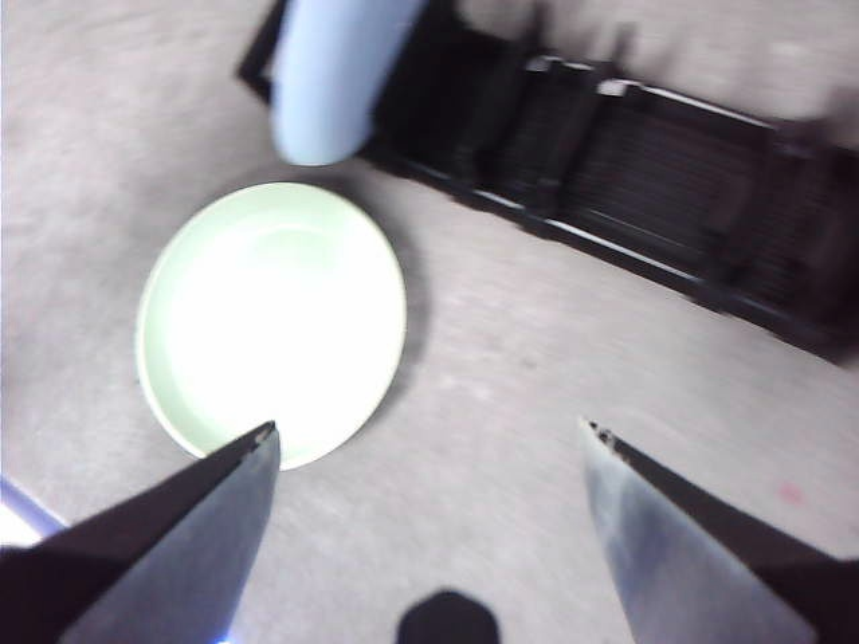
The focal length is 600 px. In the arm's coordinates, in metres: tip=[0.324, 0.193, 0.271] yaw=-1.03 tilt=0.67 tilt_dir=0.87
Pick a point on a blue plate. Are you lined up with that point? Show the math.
Blue plate: pixel (337, 74)
Spot straight below the gripper: (540, 466)
Offset right in the image ≈ -0.074 m
Offset up in the image ≈ 0.175 m
Image right, in the arm's axes = (cos(yaw), sin(yaw)) = (cos(-1.03), sin(-1.03)) = (0.515, -0.857)
Image up, in the arm's axes = (-sin(yaw), cos(yaw)) = (0.857, 0.515)
Move = offset right * image right + offset up * image up = -0.074 * (0.515, -0.857) + 0.175 * (0.857, 0.515) = (0.112, 0.154) m
Goal = tip + move = (0.324, 0.193) + (0.112, 0.154) = (0.436, 0.347) m
Length of the move = sqrt(0.112^2 + 0.154^2) = 0.190 m
Lined up (within 0.02 m)? 0.190 >= 0.02, so no
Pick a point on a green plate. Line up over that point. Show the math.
Green plate: pixel (270, 324)
Spot straight below the gripper: (540, 466)
Offset right in the image ≈ -0.191 m
Offset up in the image ≈ 0.100 m
Image right, in the arm's axes = (cos(yaw), sin(yaw)) = (cos(-1.03), sin(-1.03)) = (0.515, -0.857)
Image up, in the arm's axes = (-sin(yaw), cos(yaw)) = (0.857, 0.515)
Move = offset right * image right + offset up * image up = -0.191 * (0.515, -0.857) + 0.100 * (0.857, 0.515) = (-0.013, 0.215) m
Goal = tip + move = (0.324, 0.193) + (-0.013, 0.215) = (0.311, 0.408) m
Length of the move = sqrt((-0.013)^2 + 0.215^2) = 0.215 m
Lined up to begin with (within 0.02 m)? 0.215 >= 0.02, so no
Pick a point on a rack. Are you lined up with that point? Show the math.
Rack: pixel (644, 176)
Spot straight below the gripper: (540, 466)
Offset right in the image ≈ 0.073 m
Offset up in the image ≈ 0.178 m
Image right, in the arm's axes = (cos(yaw), sin(yaw)) = (cos(-1.03), sin(-1.03)) = (0.515, -0.857)
Image up, in the arm's axes = (-sin(yaw), cos(yaw)) = (0.857, 0.515)
Move = offset right * image right + offset up * image up = 0.073 * (0.515, -0.857) + 0.178 * (0.857, 0.515) = (0.190, 0.029) m
Goal = tip + move = (0.324, 0.193) + (0.190, 0.029) = (0.514, 0.222) m
Length of the move = sqrt(0.190^2 + 0.029^2) = 0.192 m
Lined up (within 0.02 m)? 0.192 >= 0.02, so no
